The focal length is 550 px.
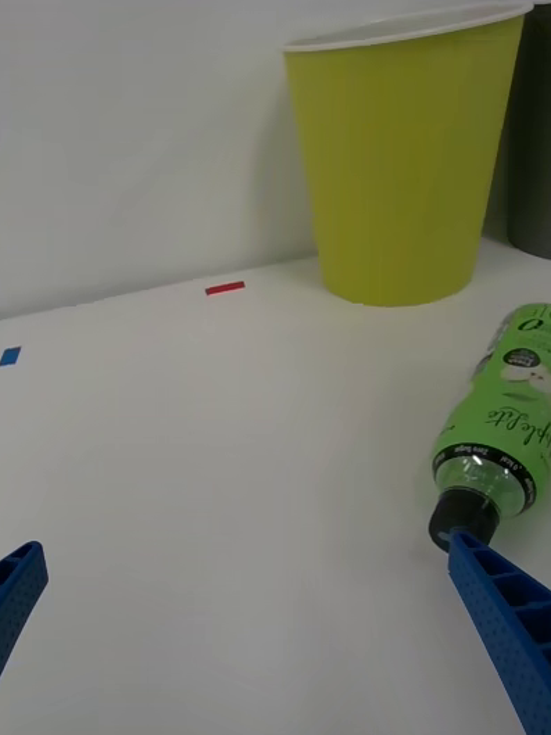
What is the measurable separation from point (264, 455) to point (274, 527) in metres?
0.068

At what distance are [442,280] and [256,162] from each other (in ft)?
0.813

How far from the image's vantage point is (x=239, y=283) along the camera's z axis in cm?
65.3

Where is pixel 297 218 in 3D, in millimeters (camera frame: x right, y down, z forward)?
(26, -177, 664)

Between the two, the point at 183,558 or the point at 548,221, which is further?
the point at 548,221

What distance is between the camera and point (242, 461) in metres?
0.392

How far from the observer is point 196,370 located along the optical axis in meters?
0.506

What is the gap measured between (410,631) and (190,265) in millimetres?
509

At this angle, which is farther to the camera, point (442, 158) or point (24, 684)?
point (442, 158)

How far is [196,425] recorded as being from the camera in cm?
43.5

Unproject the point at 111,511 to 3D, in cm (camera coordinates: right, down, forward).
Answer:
(-11.2, 9.9, 36.5)

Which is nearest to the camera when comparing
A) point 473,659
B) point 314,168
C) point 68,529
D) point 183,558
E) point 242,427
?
point 473,659

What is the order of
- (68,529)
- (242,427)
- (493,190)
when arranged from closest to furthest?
(68,529)
(242,427)
(493,190)

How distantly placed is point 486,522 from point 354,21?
20.37 inches

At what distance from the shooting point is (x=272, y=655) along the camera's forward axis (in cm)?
26.8

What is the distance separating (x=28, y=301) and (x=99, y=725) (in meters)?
0.533

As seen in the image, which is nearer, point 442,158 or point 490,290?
point 442,158

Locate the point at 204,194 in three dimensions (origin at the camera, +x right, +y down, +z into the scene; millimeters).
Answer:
(-81, -197, 633)

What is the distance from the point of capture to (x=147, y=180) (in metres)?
0.614

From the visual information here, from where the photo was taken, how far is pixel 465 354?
18.46 inches

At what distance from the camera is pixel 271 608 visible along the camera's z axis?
290 mm

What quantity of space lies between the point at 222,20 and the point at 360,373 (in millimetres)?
377

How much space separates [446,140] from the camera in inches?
18.16
